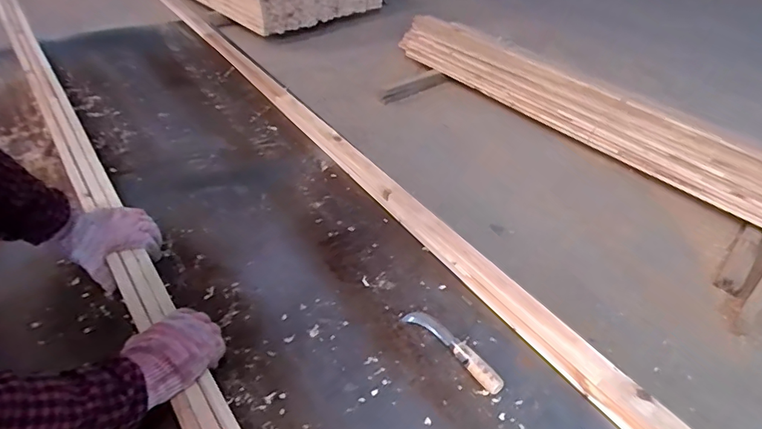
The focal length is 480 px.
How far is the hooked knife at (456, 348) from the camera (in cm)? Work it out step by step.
Edges: (410, 312), (500, 391)
Real size across the line of sight ≈ 17.6 cm
Apparent size = √((500 - 410)² + (391 - 312)²) = 120 px
Distance = focal length · real size / apparent size = 480 · 17.6 / 120 = 70.4 cm
